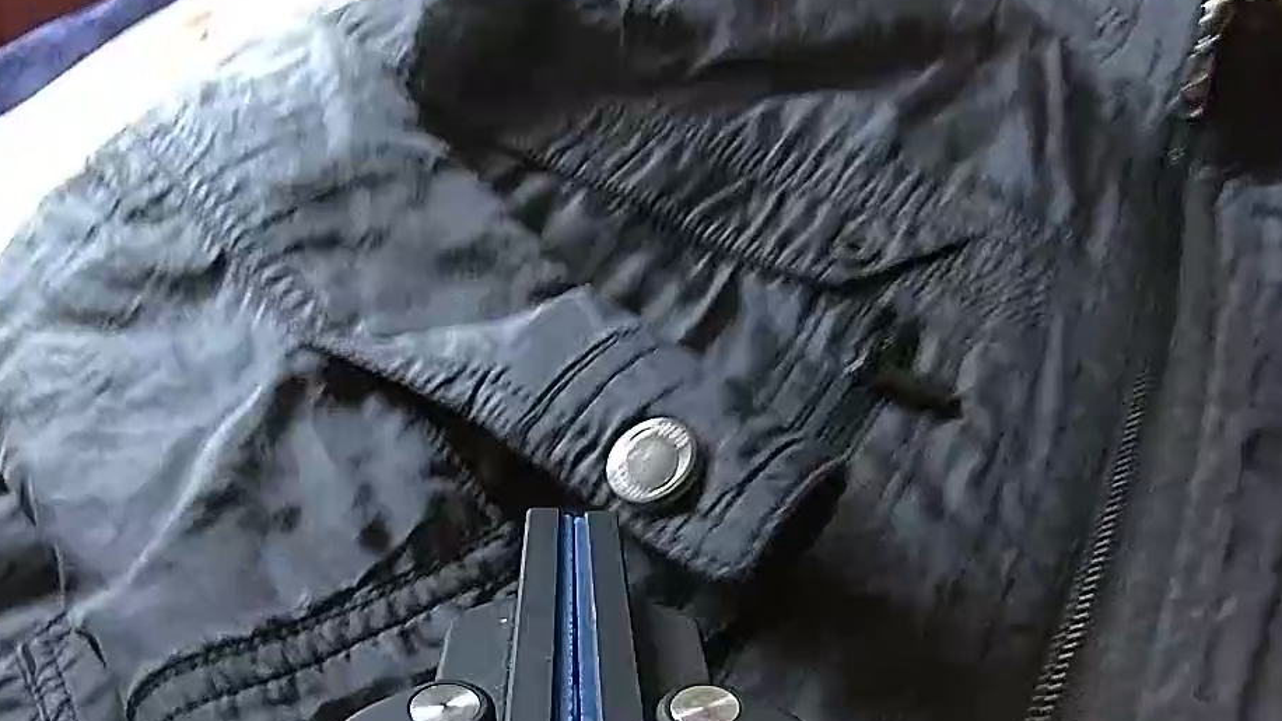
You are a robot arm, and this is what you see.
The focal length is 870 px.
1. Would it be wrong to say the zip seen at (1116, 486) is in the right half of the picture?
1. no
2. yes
1. no
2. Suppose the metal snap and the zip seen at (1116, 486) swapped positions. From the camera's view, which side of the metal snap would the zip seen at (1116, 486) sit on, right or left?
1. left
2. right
1. left
